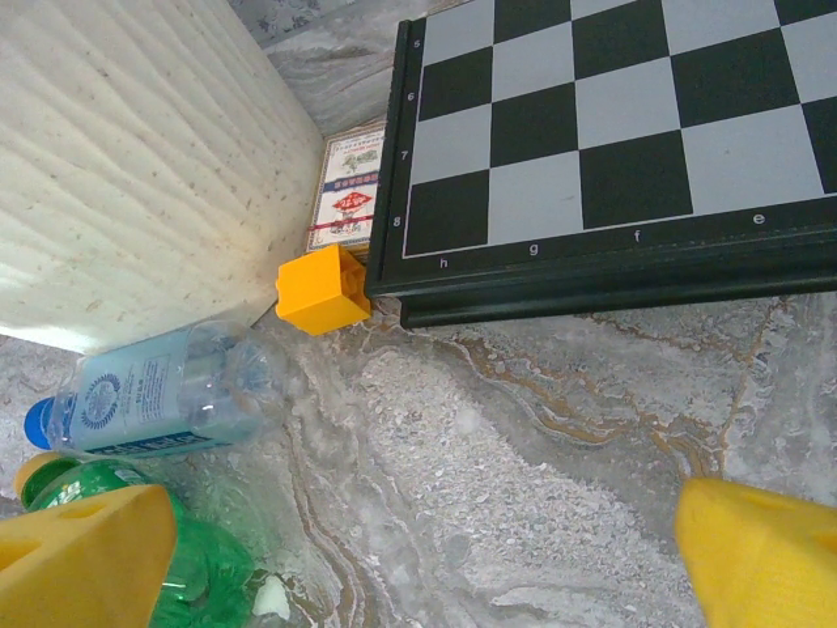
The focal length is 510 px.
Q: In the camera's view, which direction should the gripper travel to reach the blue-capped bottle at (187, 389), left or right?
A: left
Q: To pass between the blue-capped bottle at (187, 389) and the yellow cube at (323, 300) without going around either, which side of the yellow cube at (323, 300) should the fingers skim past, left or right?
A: left
